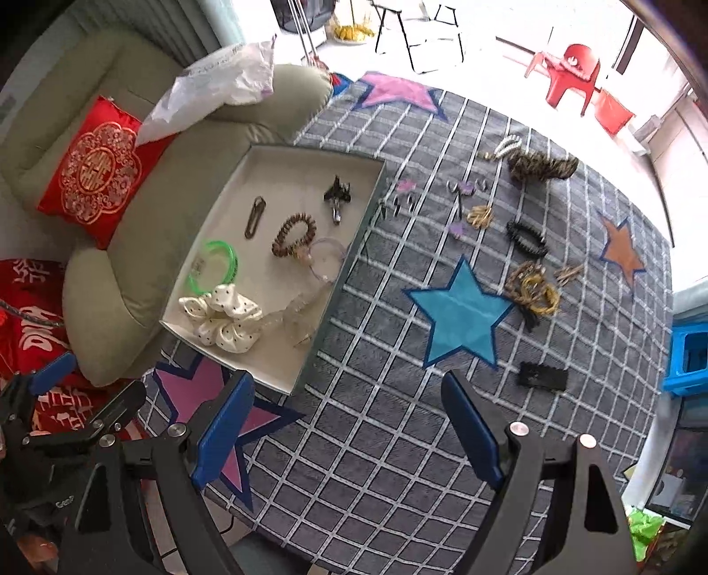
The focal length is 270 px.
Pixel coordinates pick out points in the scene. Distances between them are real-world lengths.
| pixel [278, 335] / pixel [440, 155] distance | 33 centimetres |
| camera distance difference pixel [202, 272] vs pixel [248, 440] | 6 centimetres |
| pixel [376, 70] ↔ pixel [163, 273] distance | 62 centimetres |
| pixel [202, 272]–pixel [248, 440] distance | 23 centimetres |
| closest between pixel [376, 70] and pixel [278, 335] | pixel [278, 335] |
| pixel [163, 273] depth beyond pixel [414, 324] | 20 centimetres |
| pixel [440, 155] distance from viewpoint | 34 centimetres |
